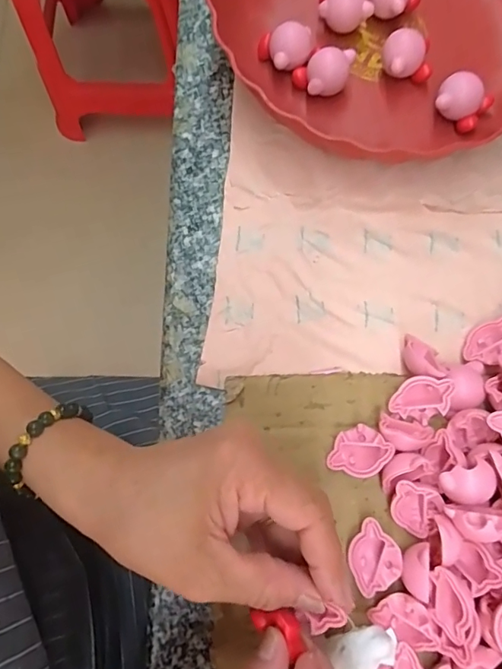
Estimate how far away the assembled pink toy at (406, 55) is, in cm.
33.2
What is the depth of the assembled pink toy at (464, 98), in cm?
33.2
